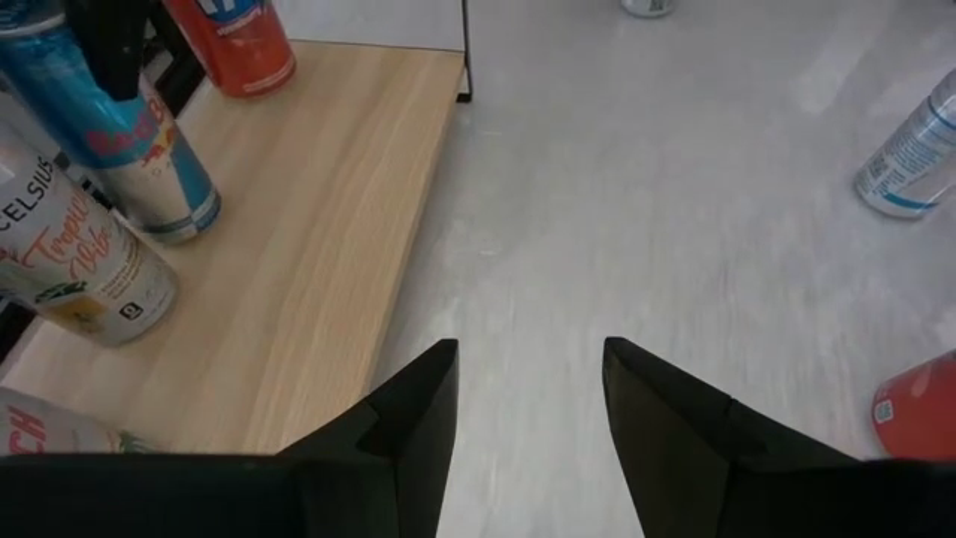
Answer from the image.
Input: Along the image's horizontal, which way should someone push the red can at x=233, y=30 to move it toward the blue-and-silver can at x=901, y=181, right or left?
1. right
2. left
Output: 1.
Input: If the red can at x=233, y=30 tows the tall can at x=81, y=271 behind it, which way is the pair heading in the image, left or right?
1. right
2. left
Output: 1.
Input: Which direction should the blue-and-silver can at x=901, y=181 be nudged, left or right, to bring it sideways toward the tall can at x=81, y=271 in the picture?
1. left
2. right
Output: 1.
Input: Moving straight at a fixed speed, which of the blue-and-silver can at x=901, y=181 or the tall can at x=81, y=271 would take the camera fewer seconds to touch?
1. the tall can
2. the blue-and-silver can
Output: 1.
